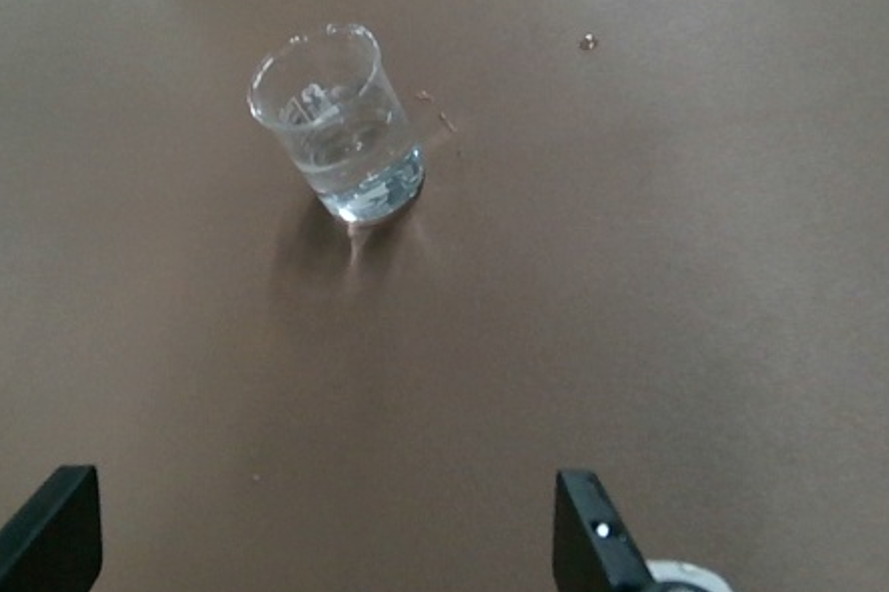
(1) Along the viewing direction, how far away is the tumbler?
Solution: Approximately 0.274m.
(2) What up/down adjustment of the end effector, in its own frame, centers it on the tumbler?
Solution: About 0.074m up.
